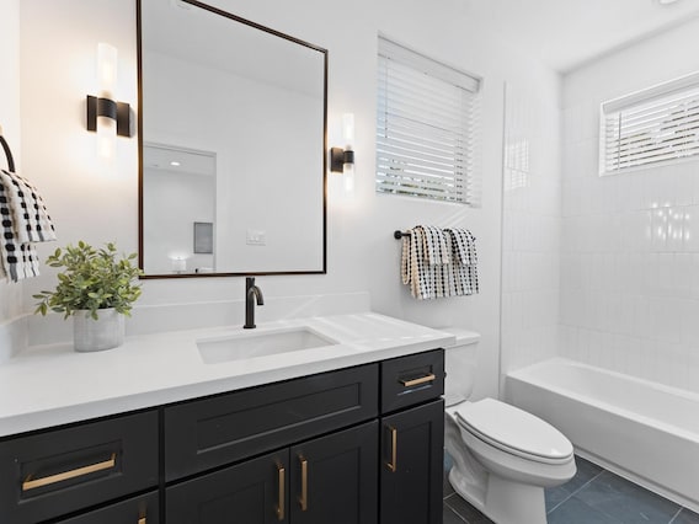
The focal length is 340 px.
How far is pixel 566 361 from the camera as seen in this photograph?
8.83 feet

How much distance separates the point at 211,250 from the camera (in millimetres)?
1352

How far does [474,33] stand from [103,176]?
87.0 inches

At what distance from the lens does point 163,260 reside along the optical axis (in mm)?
1258

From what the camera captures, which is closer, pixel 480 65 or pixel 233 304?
pixel 233 304

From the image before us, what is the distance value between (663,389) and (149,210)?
3.04 m

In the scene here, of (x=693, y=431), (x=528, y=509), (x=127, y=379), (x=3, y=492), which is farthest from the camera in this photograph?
(x=693, y=431)

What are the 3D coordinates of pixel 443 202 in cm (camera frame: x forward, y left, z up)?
(208, -57, 36)

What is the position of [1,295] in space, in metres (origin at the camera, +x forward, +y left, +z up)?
(0.91, 0.93, -0.09)

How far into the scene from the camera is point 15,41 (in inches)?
39.7

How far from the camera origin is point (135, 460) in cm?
72

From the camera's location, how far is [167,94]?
49.4 inches

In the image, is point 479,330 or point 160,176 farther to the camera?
point 479,330

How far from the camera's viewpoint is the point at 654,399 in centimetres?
221

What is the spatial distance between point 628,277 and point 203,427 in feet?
9.15

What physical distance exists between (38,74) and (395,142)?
1506 mm

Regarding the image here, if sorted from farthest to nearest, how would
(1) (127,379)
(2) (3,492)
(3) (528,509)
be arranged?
(3) (528,509) → (1) (127,379) → (2) (3,492)

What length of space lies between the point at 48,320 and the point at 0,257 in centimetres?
40

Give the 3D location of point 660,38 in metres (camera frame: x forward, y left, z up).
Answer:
(2.24, -1.99, 1.43)

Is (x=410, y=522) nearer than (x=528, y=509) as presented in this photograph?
Yes

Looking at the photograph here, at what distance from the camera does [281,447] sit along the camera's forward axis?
2.95ft

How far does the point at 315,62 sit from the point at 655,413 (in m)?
2.88

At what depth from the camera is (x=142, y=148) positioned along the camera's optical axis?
1210 millimetres
